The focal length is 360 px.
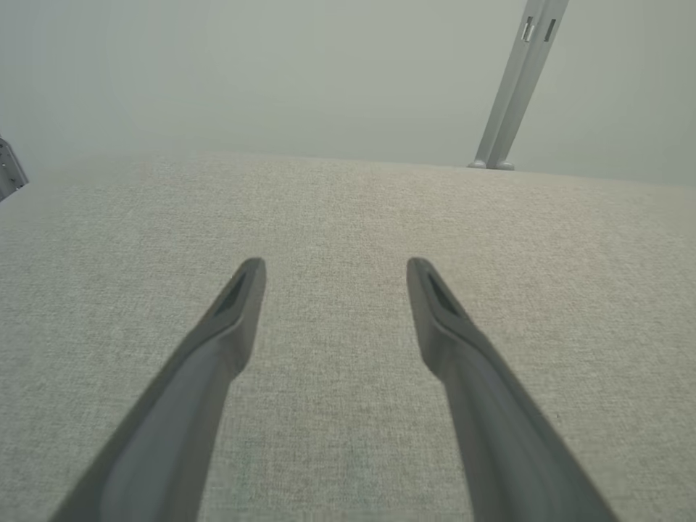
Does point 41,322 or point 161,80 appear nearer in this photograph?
point 41,322

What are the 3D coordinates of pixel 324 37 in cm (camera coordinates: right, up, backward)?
(-3.8, 37.9, -57.5)

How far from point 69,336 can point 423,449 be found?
0.666 ft

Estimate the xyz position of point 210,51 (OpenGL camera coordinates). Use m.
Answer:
(-0.235, 0.363, -0.574)

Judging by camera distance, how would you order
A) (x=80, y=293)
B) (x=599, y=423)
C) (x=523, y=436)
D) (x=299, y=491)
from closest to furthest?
(x=523, y=436) → (x=299, y=491) → (x=599, y=423) → (x=80, y=293)

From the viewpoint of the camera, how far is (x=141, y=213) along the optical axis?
0.285 m

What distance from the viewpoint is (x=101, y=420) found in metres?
0.162

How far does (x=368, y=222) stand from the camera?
29.6 centimetres

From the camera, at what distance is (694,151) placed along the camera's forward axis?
754mm

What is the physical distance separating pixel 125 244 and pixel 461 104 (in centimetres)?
63.0

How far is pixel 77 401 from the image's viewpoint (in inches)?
6.57

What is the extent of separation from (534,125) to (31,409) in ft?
2.732

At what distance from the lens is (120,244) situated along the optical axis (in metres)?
0.253

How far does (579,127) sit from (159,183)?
0.778 m

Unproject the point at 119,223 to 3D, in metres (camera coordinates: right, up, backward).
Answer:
(-0.185, 0.031, -0.272)

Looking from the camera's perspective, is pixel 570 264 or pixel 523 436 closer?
pixel 523 436

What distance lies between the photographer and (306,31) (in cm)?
56.7

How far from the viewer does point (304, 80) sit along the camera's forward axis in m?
0.617

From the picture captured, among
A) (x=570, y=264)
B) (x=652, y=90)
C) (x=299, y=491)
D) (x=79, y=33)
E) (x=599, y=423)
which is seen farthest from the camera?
(x=652, y=90)

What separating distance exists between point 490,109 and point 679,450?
639 millimetres

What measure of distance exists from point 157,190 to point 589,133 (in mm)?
804

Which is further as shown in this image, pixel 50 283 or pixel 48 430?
pixel 50 283

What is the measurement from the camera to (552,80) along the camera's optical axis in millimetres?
649
